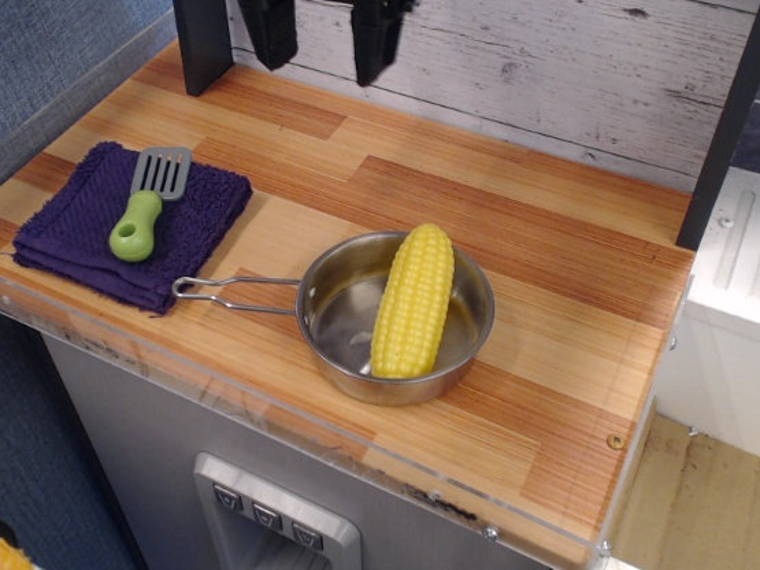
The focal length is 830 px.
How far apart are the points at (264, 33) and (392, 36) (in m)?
0.06
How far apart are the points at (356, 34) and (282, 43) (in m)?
0.06
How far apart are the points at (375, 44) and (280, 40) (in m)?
0.07
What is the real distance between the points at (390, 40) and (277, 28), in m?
0.06
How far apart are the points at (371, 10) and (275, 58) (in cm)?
7.2
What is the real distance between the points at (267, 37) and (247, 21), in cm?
1.3
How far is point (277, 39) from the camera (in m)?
0.43
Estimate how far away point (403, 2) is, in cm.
37.8
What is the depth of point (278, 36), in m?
0.43
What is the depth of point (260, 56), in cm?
42.3
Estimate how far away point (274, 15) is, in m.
0.42
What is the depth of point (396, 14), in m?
0.39
